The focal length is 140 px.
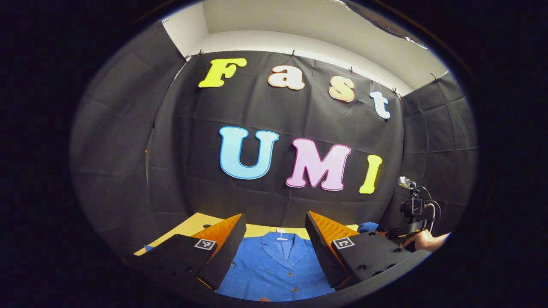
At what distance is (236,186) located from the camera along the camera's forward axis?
765mm

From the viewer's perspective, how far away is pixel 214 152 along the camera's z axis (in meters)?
0.744

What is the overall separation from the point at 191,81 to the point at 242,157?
769mm

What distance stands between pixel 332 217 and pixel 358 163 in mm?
438

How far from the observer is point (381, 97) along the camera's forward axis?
804 millimetres

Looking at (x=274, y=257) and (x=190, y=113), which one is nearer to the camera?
(x=274, y=257)

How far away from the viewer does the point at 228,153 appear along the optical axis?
74.5cm

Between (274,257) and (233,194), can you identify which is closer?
(274,257)

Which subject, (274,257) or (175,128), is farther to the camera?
(175,128)

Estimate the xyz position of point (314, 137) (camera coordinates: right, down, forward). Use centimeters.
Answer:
(24.9, -13.0, 77.4)

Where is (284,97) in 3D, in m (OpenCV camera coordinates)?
(0.070, -0.421, 0.777)

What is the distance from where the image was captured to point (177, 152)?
72.1 cm

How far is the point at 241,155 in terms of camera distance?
750mm

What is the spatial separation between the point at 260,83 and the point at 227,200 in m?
0.865

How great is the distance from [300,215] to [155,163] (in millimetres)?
1022

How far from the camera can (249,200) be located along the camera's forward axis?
2.543ft

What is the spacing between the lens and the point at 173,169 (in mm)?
717

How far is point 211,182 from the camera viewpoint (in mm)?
753

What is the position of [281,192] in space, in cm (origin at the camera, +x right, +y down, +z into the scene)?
(5.4, 23.4, 78.0)

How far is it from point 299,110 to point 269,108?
0.599 ft

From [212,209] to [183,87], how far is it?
0.995 meters
